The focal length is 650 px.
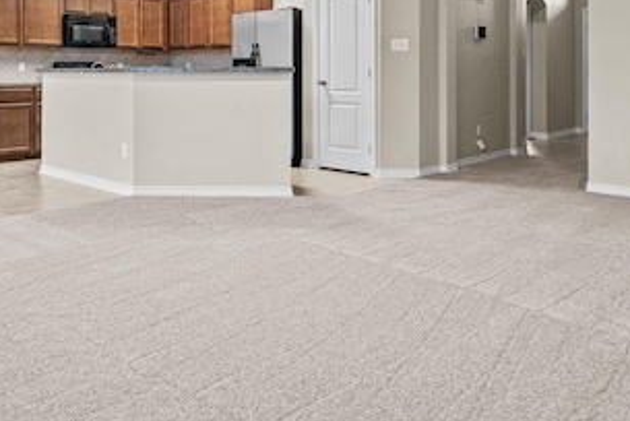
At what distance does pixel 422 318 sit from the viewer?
9.64ft

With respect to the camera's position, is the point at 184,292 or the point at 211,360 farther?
the point at 184,292

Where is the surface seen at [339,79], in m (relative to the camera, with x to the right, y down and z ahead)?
(0.25, -1.39, 6.93)

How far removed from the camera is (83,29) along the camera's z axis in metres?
8.04

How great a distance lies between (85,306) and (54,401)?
84 centimetres

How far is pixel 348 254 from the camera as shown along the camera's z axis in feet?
12.6

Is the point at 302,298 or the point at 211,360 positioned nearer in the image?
the point at 211,360

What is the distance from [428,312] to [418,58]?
4098 millimetres

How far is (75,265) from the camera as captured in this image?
341 centimetres

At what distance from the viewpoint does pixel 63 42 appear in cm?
788

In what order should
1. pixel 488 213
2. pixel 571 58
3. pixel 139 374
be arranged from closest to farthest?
pixel 139 374
pixel 488 213
pixel 571 58

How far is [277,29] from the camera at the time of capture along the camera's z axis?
7316 millimetres

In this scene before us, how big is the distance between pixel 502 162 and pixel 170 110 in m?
4.16

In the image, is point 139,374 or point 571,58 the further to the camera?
point 571,58

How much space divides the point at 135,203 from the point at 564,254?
2.97 metres

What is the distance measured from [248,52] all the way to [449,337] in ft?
18.5

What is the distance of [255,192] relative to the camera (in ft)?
18.1

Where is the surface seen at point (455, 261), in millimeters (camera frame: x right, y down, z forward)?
(738, 258, 3835)

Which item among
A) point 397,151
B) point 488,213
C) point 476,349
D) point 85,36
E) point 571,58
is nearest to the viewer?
point 476,349

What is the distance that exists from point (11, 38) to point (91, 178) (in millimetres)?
2951

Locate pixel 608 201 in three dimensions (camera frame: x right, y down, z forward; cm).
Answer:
(230, -11, 579)

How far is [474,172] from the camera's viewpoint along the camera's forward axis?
7096 mm

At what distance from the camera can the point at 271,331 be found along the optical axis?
8.86ft
